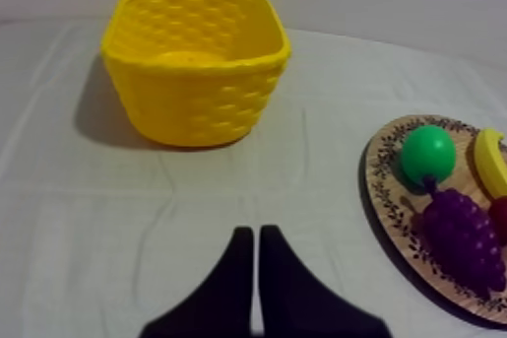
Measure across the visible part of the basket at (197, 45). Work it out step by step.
True span ≈ 17.2 cm
Opposite edges: (105, 64), (285, 64)
Span in pixels = 285 - 105 = 180 px
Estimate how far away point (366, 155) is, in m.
0.45
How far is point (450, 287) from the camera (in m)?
0.31
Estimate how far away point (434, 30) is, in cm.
67.9
